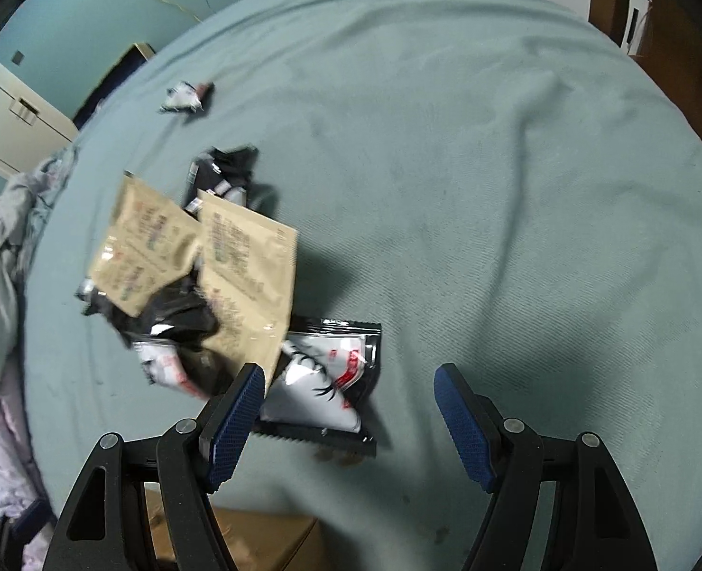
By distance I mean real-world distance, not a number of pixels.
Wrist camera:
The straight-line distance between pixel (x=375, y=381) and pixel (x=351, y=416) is 2.4 cm.
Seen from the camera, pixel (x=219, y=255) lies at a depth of 14.1 cm.
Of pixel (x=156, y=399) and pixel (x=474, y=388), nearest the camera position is pixel (x=474, y=388).
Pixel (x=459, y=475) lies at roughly 10.9 cm from the camera.
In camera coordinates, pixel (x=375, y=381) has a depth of 13.1 cm.
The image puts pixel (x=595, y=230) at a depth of 11.6 cm.
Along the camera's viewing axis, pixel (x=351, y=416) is 11.2 cm out.
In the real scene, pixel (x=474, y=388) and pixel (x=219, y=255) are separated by 14.1 cm, point to point.
